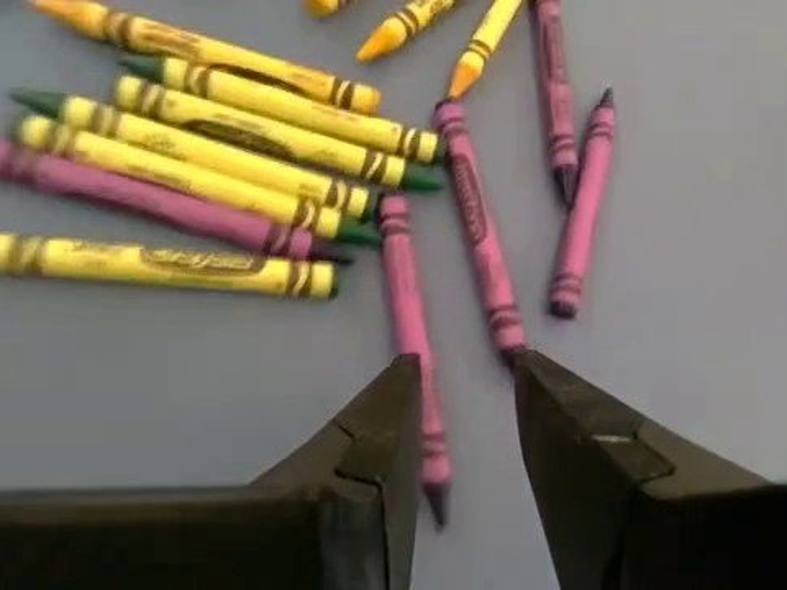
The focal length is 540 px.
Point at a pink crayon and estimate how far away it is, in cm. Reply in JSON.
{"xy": [400, 256], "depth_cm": 15.1}
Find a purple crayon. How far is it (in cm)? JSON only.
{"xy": [61, 177], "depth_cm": 12.6}
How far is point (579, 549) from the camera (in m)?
0.07
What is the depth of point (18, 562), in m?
0.04
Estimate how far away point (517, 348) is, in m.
0.15
